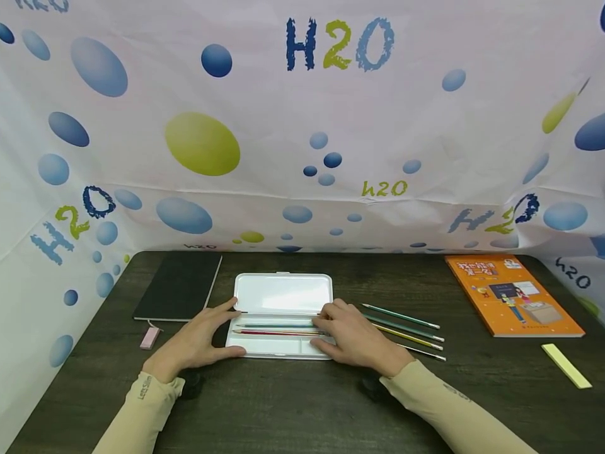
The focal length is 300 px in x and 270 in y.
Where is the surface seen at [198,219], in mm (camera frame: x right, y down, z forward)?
(-224, -18, 619)

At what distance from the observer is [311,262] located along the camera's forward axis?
755 millimetres

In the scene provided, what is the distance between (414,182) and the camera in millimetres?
523

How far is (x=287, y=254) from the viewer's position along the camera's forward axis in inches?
30.82

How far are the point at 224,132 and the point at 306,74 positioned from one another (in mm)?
147

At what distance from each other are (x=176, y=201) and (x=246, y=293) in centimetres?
25.2

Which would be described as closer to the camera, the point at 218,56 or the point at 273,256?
the point at 218,56

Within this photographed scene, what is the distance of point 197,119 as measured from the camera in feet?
1.396

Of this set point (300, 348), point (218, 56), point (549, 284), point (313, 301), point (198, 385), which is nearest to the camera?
point (218, 56)

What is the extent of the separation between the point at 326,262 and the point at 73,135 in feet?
1.950

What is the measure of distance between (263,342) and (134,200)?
41.3 centimetres

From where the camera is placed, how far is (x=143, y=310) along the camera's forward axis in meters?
0.590

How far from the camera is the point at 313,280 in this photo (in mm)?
621

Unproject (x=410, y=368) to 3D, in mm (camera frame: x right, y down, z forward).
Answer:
(156, 229, 448)

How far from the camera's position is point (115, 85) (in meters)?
0.394

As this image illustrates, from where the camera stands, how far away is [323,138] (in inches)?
17.83

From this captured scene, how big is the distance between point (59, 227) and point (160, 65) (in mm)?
385

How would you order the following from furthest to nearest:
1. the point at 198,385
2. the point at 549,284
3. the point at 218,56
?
1. the point at 549,284
2. the point at 198,385
3. the point at 218,56

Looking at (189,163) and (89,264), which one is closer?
(189,163)

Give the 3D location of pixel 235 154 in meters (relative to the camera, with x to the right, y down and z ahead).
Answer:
(-0.109, -0.130, 0.472)

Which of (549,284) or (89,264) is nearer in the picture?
(89,264)

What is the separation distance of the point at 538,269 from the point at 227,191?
70.1 cm

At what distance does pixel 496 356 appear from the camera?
1.810ft
